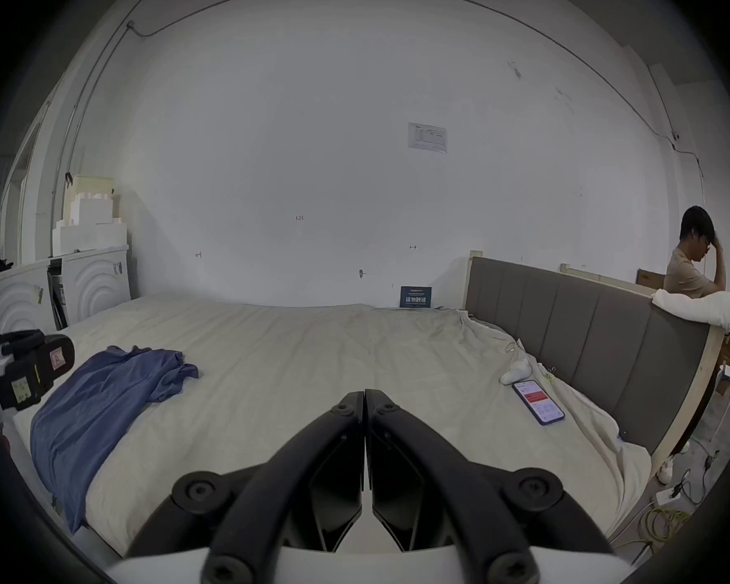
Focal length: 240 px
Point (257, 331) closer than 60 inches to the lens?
yep
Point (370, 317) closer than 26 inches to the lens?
nope
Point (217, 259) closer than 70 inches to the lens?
yep
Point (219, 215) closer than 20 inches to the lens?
nope
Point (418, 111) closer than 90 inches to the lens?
yep
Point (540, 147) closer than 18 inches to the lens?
nope
